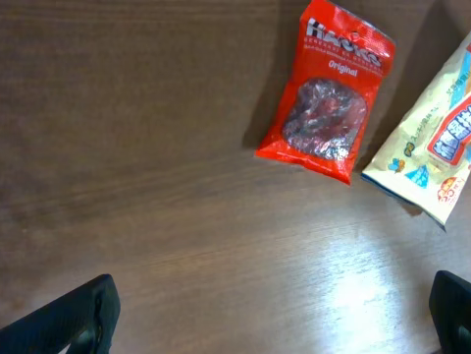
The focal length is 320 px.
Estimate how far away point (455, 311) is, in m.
0.08
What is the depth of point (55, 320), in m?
0.07
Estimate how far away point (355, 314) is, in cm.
41.7
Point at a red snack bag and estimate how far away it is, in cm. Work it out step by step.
Location: (344, 52)
Endpoints: (290, 77), (372, 105)
Size in pixels = sqrt((372 - 290)^2 + (105 - 77)^2) = 87 px
Actual size: about 8.7 cm
Depth = focal length * actual size / size in pixels = 320 * 8.7 / 87 = 32.0 cm
